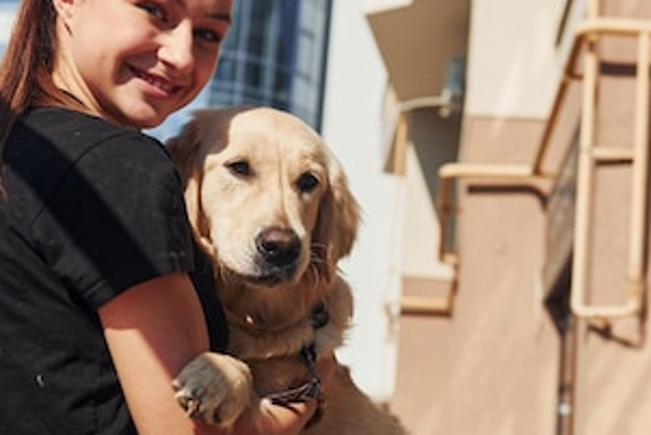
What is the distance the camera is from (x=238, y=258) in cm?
210

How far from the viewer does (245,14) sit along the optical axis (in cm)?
3548

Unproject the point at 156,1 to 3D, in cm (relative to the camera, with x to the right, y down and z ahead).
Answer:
(-22, -28, 165)

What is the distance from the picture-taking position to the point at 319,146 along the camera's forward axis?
2395mm

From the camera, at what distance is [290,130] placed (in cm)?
233

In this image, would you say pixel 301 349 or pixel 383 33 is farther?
pixel 383 33

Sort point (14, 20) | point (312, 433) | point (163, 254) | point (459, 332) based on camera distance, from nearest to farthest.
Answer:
1. point (163, 254)
2. point (14, 20)
3. point (312, 433)
4. point (459, 332)

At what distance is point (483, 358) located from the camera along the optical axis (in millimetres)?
11595

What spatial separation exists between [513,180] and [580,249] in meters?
3.39

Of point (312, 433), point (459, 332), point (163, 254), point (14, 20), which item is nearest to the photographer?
point (163, 254)

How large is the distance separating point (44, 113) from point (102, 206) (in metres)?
0.20

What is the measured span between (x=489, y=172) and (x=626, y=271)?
3.46 metres

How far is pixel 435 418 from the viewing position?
13404 mm

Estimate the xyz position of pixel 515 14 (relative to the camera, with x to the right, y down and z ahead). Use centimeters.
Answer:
(159, -169, 1071)

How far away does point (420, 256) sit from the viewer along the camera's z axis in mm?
14950

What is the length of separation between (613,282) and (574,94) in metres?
1.67

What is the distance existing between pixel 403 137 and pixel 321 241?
12.2 meters

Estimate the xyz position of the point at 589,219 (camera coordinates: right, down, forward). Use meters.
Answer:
(1.48, 0.01, 7.14)

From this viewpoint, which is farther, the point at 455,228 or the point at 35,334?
the point at 455,228

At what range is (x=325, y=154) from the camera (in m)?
2.41

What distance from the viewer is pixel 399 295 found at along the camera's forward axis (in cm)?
1475

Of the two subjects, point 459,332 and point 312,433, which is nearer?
point 312,433

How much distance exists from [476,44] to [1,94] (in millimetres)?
9475
